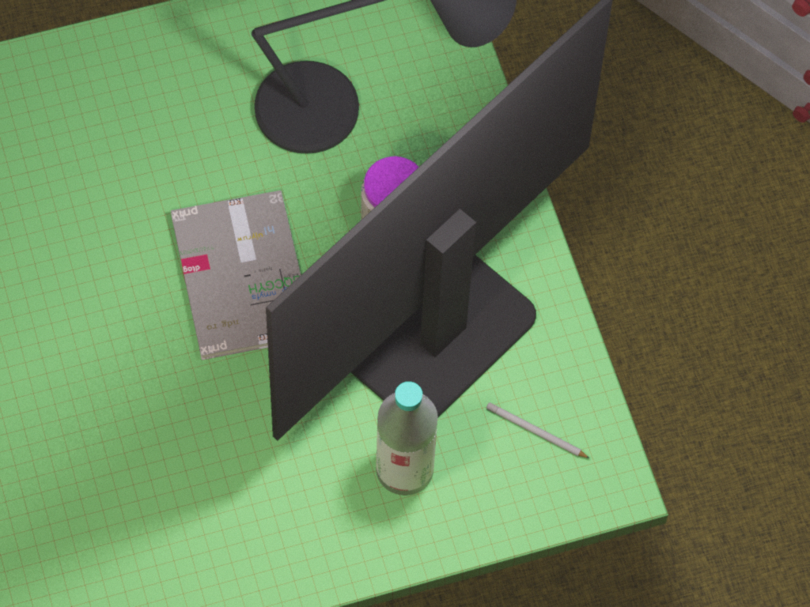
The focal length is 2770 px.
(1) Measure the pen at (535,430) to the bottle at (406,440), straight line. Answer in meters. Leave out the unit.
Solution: 0.23
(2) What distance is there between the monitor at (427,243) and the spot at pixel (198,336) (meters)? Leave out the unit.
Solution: 0.37
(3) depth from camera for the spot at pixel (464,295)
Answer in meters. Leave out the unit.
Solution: 3.26
